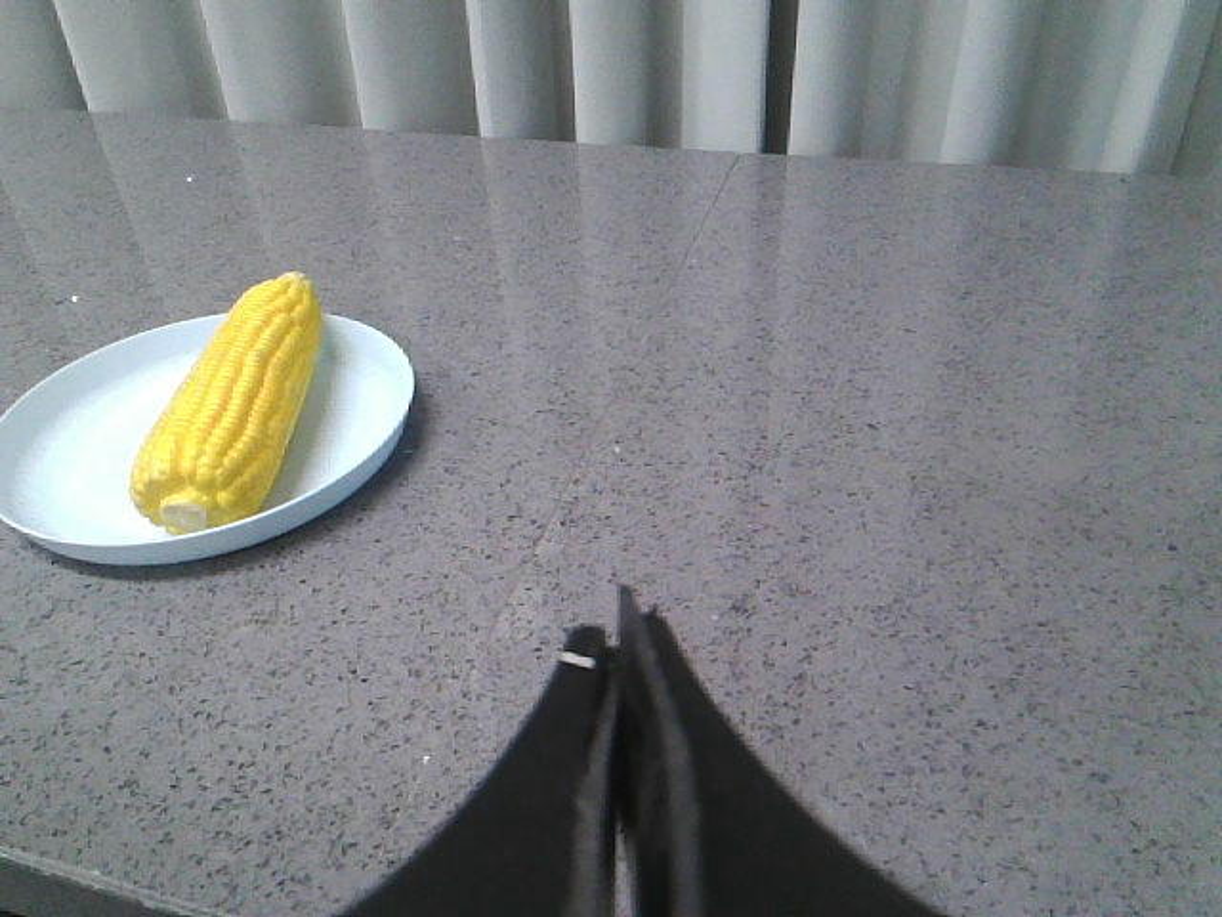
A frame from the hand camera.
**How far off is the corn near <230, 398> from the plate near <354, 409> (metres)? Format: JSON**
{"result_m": 0.069}

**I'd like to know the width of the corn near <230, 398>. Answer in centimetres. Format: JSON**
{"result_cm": 5.3}

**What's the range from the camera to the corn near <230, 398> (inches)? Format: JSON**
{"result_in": 15.4}

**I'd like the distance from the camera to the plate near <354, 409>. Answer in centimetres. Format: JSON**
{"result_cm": 45.1}

